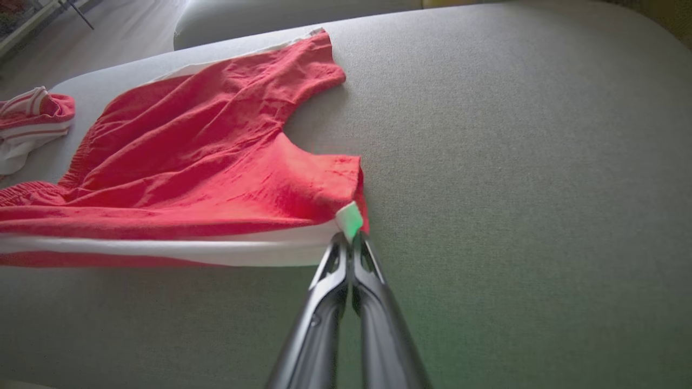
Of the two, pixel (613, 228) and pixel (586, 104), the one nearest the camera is pixel (613, 228).
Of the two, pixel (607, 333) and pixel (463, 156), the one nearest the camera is pixel (607, 333).
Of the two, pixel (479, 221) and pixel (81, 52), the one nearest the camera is pixel (479, 221).
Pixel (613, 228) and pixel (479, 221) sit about 3.7 inches from each other.
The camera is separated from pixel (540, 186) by 8.3 inches.
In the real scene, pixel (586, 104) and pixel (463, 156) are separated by 5.4 inches, point to point.
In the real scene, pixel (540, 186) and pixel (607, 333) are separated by 4.4 inches, point to point.
